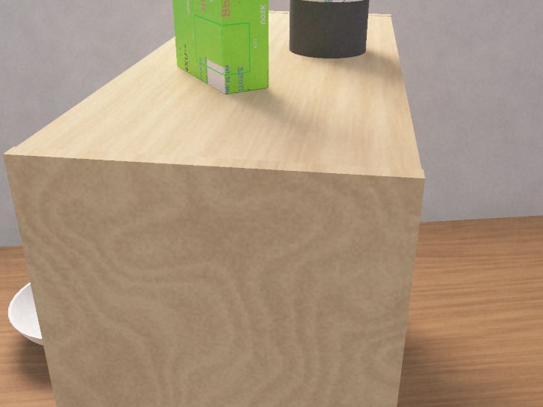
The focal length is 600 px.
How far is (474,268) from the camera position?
0.85 m

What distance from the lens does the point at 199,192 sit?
0.27 m

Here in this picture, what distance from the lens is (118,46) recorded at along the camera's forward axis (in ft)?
3.05

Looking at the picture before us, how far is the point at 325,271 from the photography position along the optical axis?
27.9cm

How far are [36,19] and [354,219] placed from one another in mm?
793

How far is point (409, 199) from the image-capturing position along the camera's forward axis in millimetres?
257

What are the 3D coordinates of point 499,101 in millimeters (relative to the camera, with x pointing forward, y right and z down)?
(1046, 398, -178)

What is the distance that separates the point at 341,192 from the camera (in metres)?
0.26

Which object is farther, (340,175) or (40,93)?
(40,93)

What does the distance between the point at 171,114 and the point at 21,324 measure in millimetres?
478

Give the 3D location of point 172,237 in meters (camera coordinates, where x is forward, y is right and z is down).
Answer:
(0.282, -0.046, 0.016)

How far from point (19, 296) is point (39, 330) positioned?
49mm

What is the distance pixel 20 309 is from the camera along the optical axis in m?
0.72

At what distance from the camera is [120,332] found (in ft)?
1.03

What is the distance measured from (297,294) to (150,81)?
182mm

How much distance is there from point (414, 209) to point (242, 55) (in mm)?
154

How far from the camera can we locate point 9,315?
0.69 meters

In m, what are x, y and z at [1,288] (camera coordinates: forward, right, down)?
(0.814, -0.361, 0.113)

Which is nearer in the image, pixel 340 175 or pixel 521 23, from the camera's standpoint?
pixel 340 175

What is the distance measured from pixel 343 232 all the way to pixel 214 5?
0.532 feet
